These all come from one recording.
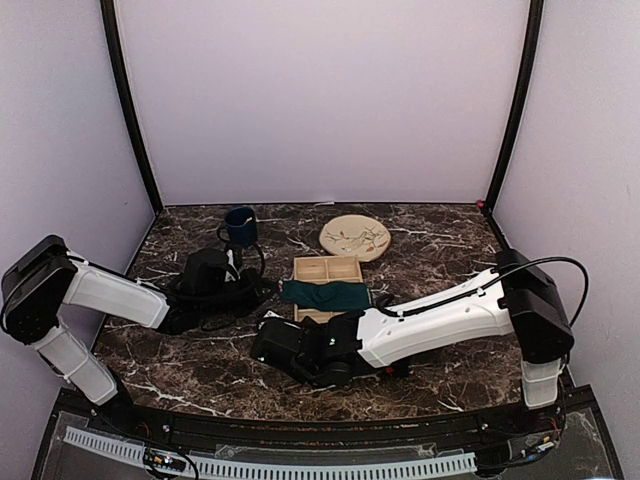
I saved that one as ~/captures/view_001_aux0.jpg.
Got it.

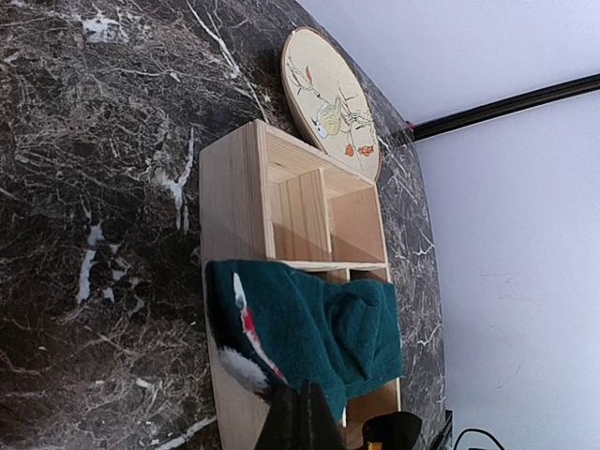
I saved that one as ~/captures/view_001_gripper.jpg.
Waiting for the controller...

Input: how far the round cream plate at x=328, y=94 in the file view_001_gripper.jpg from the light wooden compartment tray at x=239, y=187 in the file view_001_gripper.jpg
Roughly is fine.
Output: Approximately 0.24 metres
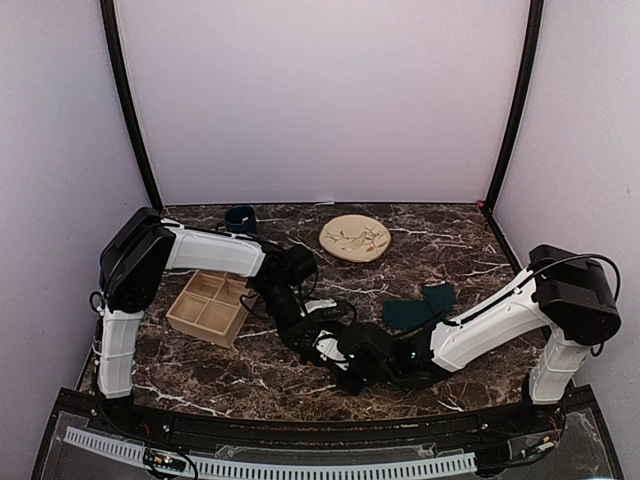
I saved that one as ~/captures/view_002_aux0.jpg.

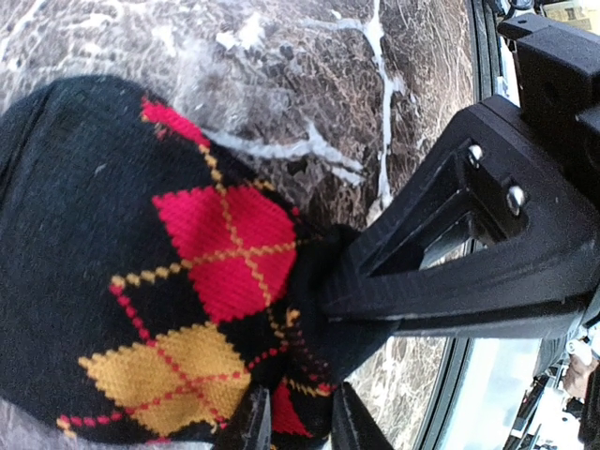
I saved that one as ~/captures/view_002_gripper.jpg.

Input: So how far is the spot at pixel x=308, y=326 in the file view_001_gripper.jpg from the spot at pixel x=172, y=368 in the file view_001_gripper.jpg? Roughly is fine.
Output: Approximately 0.08 metres
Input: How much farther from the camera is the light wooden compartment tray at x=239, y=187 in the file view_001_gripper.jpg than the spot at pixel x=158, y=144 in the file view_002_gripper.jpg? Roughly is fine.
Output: 0.11 metres
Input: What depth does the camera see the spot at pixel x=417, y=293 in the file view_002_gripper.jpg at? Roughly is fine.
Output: Approximately 0.07 metres
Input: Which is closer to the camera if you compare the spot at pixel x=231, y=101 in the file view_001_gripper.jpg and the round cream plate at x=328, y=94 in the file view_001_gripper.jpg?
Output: The spot at pixel x=231, y=101 in the file view_001_gripper.jpg
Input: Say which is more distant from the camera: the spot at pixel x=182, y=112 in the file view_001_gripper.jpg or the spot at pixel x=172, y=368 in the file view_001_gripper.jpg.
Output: The spot at pixel x=182, y=112 in the file view_001_gripper.jpg
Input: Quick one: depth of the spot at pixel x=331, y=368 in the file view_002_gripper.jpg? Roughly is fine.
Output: Approximately 0.08 metres
